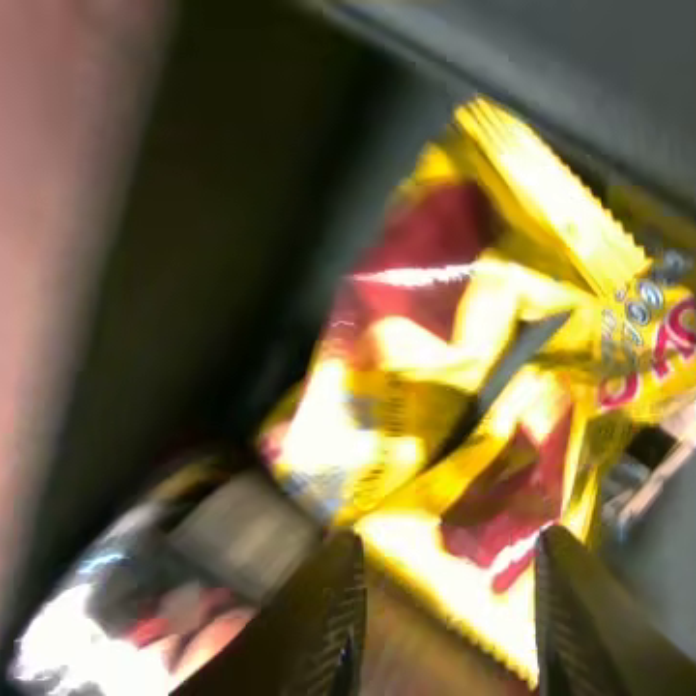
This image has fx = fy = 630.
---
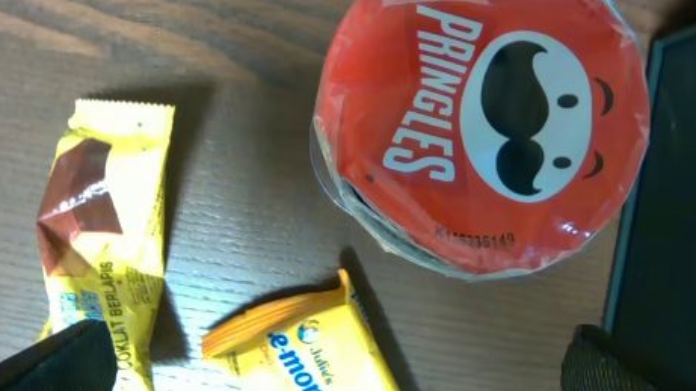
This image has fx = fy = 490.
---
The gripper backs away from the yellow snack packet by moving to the right.
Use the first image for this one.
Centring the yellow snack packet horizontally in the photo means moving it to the left.
